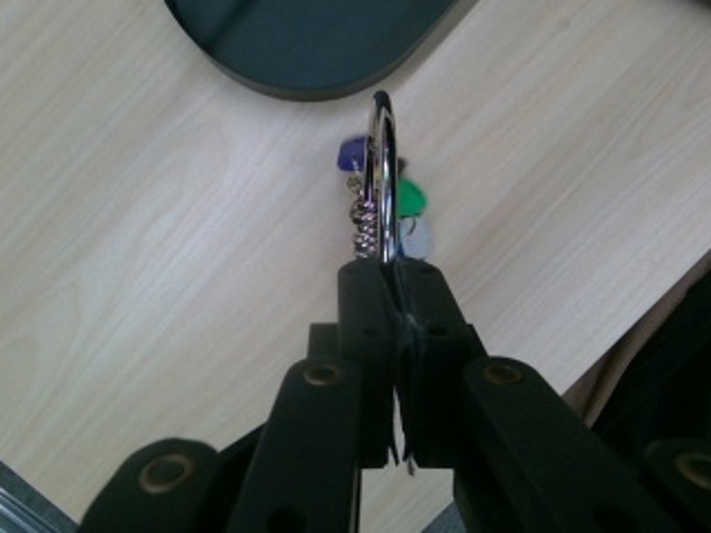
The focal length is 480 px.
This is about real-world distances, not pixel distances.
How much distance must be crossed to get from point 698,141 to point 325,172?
0.211 m

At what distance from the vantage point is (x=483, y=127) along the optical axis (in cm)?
27.0

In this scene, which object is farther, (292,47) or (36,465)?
(36,465)

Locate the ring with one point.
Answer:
(381, 167)

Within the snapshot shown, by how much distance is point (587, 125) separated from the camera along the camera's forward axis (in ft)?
0.892

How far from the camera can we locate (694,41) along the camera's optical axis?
0.269 meters

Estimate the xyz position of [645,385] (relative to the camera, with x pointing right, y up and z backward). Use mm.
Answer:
(206, -85, -348)

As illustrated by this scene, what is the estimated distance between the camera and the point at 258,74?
0.260 metres

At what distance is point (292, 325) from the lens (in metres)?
0.278

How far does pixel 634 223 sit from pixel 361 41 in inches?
7.29

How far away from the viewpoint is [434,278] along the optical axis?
0.107 m

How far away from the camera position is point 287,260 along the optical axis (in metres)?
0.274

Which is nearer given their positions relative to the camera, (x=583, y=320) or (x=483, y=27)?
(x=483, y=27)

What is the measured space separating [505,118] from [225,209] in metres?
0.164

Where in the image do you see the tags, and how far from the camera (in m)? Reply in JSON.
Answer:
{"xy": [409, 203], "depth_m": 0.261}

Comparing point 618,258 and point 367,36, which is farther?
point 618,258

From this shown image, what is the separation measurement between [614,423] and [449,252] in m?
0.198

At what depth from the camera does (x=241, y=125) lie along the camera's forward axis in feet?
0.866

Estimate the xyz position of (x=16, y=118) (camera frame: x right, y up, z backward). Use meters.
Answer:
(-0.187, 0.082, -0.258)
